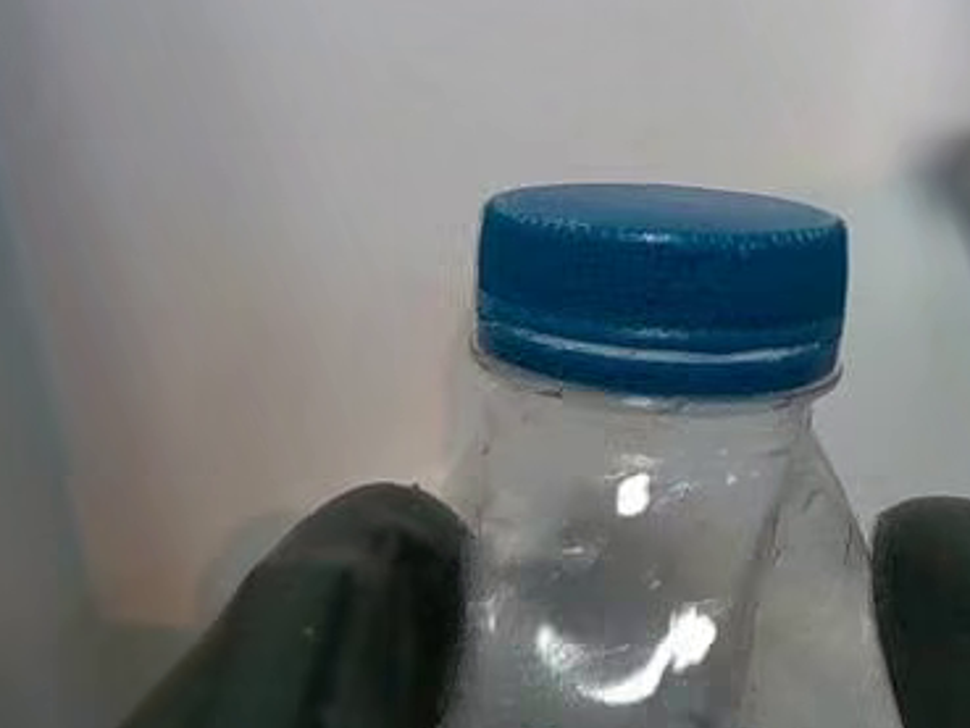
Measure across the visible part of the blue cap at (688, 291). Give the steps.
Real span: about 3.1 cm
Edges: (477, 280), (845, 300)
Span in the image = sqrt((845 - 477)^2 + (300 - 280)^2) = 369 px
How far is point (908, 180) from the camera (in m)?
0.125
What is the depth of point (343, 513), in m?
0.087
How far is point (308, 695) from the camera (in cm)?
6.6
